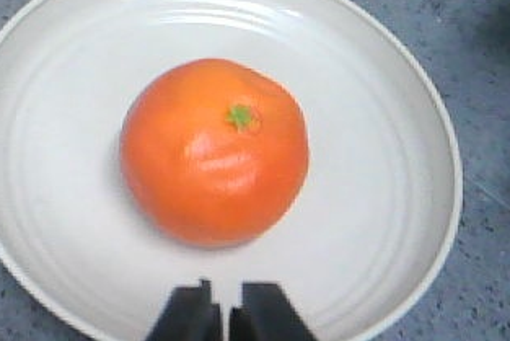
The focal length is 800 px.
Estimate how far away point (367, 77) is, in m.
0.368
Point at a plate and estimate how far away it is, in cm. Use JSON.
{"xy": [360, 243], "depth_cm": 32.8}
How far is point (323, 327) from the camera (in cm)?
29.9
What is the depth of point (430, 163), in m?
0.339
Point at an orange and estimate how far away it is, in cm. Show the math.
Position in the image: (212, 137)
Endpoints: (148, 217), (280, 85)
Size in pixels = √((280 − 148)² + (217 − 85)²) = 187 px
Real size ≈ 6.9 cm
Depth = focal length × real size / size in pixels = 800 × 6.9 / 187 = 29.5 cm
